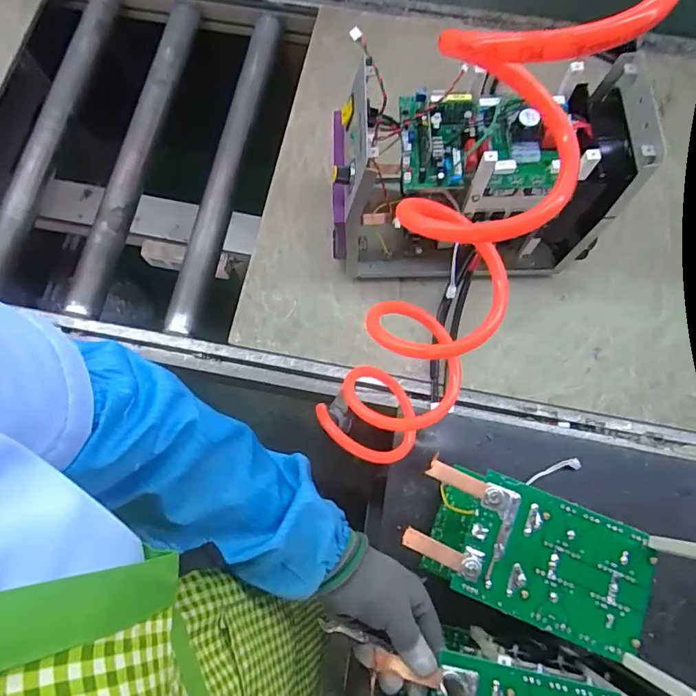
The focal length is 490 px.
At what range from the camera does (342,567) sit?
406 mm

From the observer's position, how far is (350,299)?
66.3 cm

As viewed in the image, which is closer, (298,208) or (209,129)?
(298,208)

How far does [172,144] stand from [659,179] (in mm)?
1107

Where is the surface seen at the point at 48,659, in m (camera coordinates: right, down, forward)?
(-0.097, 0.101, 0.158)

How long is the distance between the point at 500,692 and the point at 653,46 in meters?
0.937

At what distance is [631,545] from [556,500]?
0.074 meters

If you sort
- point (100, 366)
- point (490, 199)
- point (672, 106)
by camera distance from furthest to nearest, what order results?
point (672, 106), point (490, 199), point (100, 366)

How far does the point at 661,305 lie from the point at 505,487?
15.52 inches

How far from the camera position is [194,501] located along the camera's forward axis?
351 millimetres

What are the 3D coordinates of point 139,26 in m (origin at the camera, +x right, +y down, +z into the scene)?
(-0.482, -0.743, 1.130)

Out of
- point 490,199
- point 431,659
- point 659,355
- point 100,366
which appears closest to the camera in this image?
point 100,366

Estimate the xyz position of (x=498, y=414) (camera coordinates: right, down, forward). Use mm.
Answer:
(193, 85, 626)

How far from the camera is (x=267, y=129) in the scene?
4.435 ft

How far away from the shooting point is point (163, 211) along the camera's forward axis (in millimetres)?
935

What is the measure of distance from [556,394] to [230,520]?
1.463 feet

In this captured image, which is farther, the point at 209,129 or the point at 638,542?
the point at 209,129

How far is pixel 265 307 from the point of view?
66.5 cm

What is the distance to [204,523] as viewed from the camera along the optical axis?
1.184ft

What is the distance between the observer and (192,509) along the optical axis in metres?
0.351

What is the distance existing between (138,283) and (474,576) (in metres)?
1.343

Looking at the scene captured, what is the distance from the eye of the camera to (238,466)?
0.367 meters

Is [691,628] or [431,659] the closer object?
[431,659]
